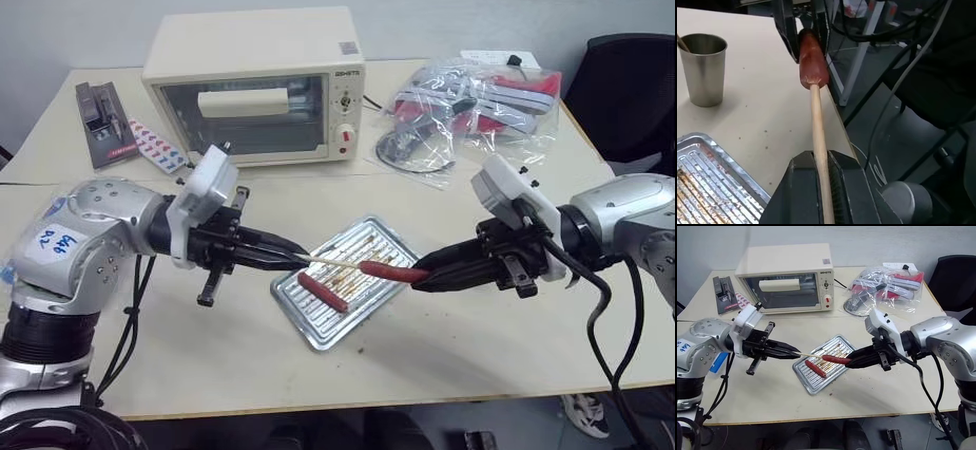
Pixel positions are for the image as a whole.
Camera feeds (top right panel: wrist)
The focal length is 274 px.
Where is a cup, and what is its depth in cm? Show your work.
Pixel: (704, 68)
Endpoints: (698, 105), (702, 34)
Size in the image = √((702 − 698)² + (105 − 34)²) = 71 px
Actual size ≈ 9.8 cm
Depth = focal length × actual size ÷ size in the image = 274 × 9.8 ÷ 71 = 37.8 cm
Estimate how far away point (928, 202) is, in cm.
43.9
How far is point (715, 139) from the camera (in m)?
0.34
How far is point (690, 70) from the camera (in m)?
0.35
